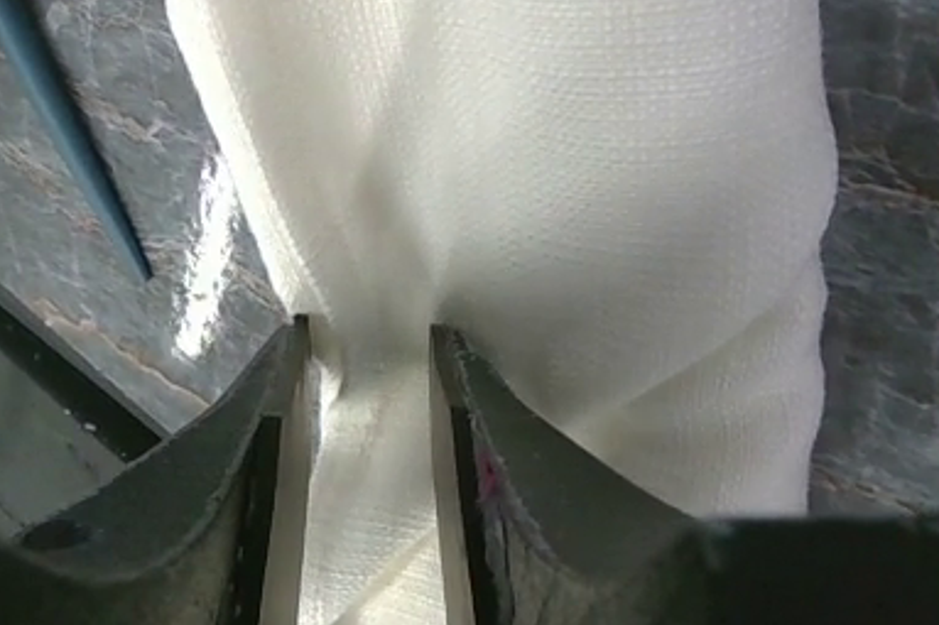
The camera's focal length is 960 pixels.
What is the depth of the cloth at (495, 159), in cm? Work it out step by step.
Actual span ≈ 8.2 cm
Edge pixels: (236, 182), (830, 131)
Apparent span = √((830 − 236)² + (182 − 131)²) = 596 px
Distance = focal length × actual span ÷ apparent span = 960 × 8.2 ÷ 596 = 13.2 cm
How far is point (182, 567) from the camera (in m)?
0.063
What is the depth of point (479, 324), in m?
0.142
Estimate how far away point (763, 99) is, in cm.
11.1
